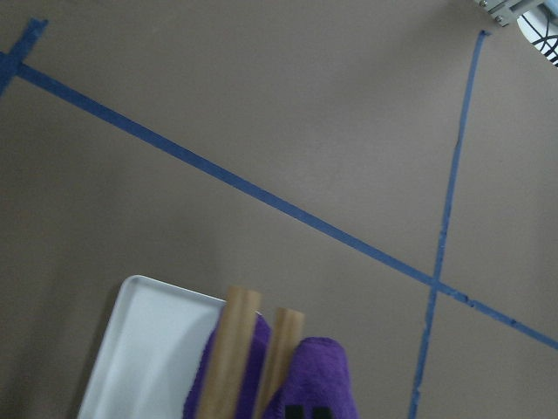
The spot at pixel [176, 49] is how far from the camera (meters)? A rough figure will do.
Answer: 0.32 m.
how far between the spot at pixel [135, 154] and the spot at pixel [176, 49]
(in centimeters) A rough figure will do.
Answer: 9 cm.
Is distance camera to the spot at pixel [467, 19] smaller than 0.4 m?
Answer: No.
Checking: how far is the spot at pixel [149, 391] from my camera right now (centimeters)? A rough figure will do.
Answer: 27 cm.
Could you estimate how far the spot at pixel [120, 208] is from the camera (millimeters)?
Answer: 282 mm.
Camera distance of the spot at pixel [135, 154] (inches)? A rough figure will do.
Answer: 12 in.
